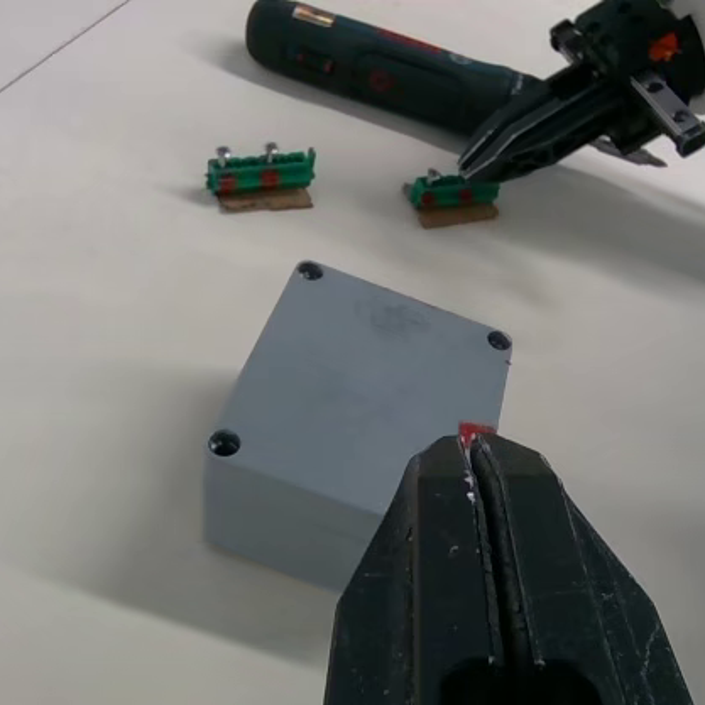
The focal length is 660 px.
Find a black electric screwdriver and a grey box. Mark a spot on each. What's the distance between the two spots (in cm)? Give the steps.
Black electric screwdriver: pixel (401, 75), depth ≈ 34.0 cm
Grey box: pixel (360, 372), depth ≈ 18.9 cm
Offset across the image ≈ 16.2 cm
Depth offset = 34.0 - 18.9 = 15.1 cm
Straight-line distance = sqrt(offset across the image^2 + depth offset^2) = sqrt(16.2^2 + 15.1^2) = 22.1 cm
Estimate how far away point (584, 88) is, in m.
0.292
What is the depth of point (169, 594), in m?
0.186
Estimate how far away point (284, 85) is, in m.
0.354
